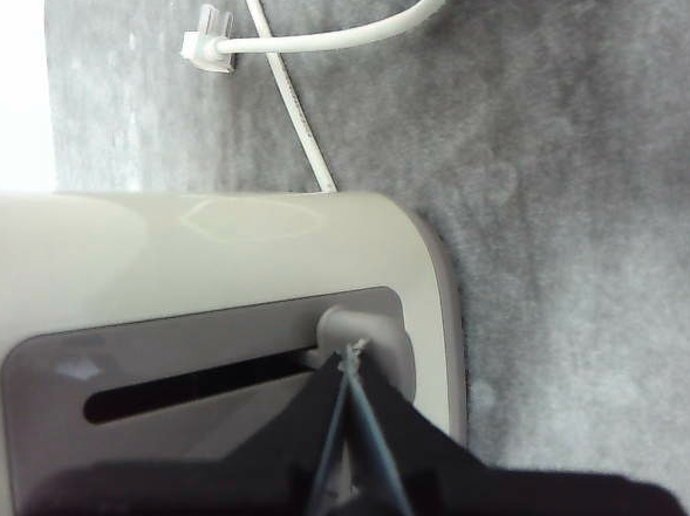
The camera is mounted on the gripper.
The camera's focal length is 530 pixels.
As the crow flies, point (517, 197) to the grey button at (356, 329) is 7.9 centimeters.
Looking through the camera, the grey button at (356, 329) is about 15.3 centimeters away.
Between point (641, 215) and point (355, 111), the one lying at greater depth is point (355, 111).
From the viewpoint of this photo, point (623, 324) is 16.1 centimeters away.
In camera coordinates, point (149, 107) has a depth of 49.8 centimeters.
